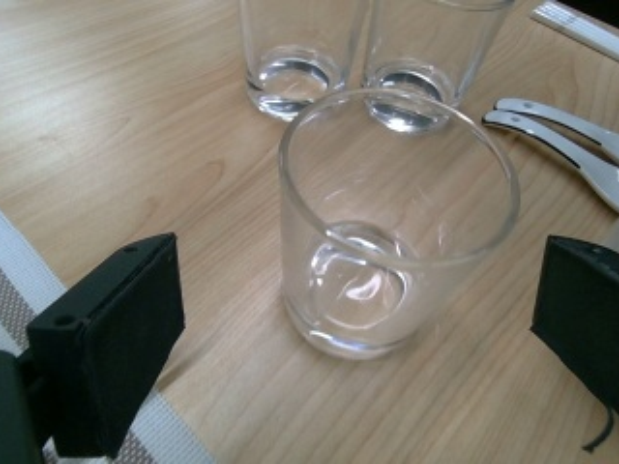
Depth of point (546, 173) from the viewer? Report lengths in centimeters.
25.4 centimeters

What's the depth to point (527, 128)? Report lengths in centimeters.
25.6 centimeters

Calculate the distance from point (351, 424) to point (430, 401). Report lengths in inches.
1.3 inches

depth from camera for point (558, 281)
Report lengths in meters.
0.087 meters

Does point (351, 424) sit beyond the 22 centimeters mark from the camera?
no

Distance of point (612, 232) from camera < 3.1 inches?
no

